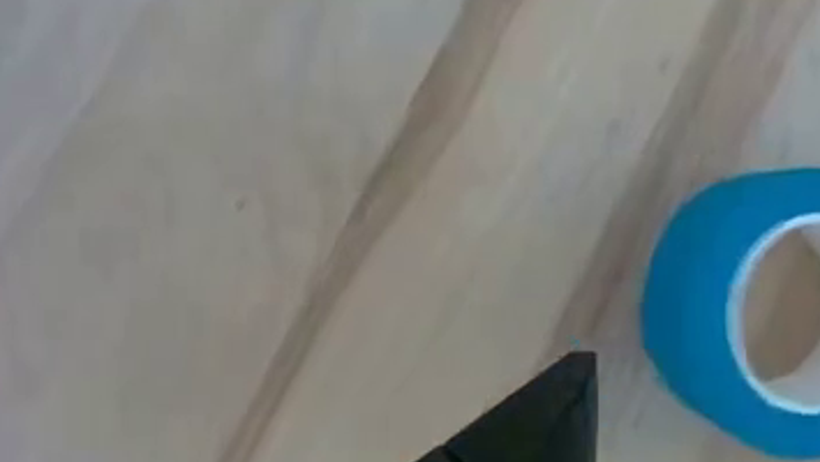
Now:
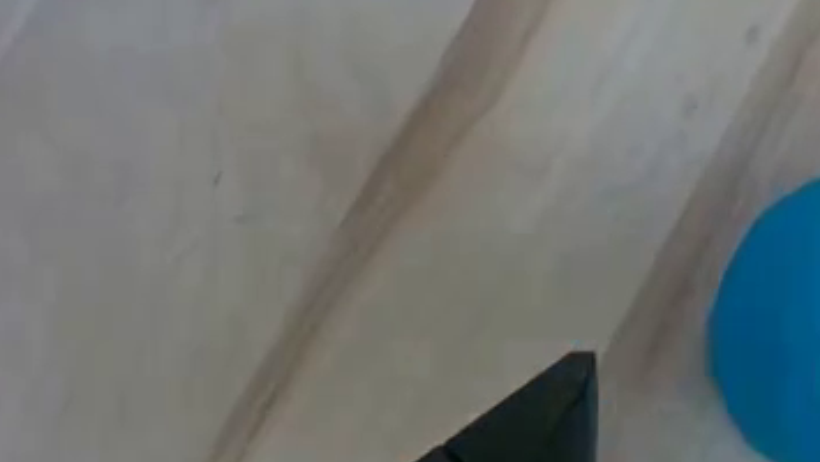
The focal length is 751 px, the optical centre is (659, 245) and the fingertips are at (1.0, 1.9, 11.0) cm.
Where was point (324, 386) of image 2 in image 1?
[327, 373]
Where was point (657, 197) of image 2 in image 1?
[590, 202]
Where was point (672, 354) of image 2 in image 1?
[610, 328]
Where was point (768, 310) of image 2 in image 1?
[680, 285]
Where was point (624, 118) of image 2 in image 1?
[561, 140]
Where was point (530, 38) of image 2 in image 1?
[481, 82]
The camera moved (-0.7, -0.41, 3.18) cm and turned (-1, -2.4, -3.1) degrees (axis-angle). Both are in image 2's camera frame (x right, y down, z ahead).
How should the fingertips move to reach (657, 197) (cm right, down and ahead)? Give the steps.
In image 1: (590, 202)
Lens distortion: small
Corrected for the turn = (590, 202) rotated by (1, 2.4, 3.1) degrees = (624, 186)
Disparity in x = 624 - 657 = -33 px
Pixels from centre = 624 - 659 = -35 px
Depth = (focal length × move right - pixels from centre × move ahead) / disparity = (751 × (-0.7) - (-35) × 3.18) / (-33) = (-525.7 - (-111.3)) / (-33) = -414.4 / (-33) = 12.6 cm
Right of the camera = (x - centre x) × depth / focal length = (657 - 659) × 12.6 / 751 = 0.0 cm
Down from the camera = (y - centre y) × depth / focal length = (197 - 245) × 12.6 / 751 = -0.8 cm
From the fingertips = (right, down, depth) - fingertips = (0.0, -0.8, 12.6) - (1.0, 1.9, 11.0) = (-1.0, -2.7, 1.6) cm
Between the fingers? no
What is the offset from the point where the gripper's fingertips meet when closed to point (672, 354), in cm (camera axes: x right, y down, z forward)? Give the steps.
In image 1: (610, 328)
Lens distortion: small
Corrected for the turn = (610, 328) rotated by (1, 2.4, 3.1) degrees = (638, 313)
Disparity in y = 313 - 354 = -41 px
Pixels from centre = 313 - 245 = 68 px
Depth = (focal length × move down - pixels from centre × move ahead) / disparity = (751 × (-0.41) - 68 × 3.18) / (-41) = (-307.91 - 216.24) / (-41) = -524.15 / (-41) = 12.8 cm
Right of the camera = (x - centre x) × depth / focal length = (672 - 659) × 12.8 / 751 = 0.2 cm
Down from the camera = (y - centre y) × depth / focal length = (354 - 245) × 12.8 / 751 = 1.9 cm
From the fingertips = (right, down, depth) - fingertips = (0.2, 1.9, 12.8) - (1.0, 1.9, 11.0) = (-0.8, 0.0, 1.8) cm
Between the fingers? no
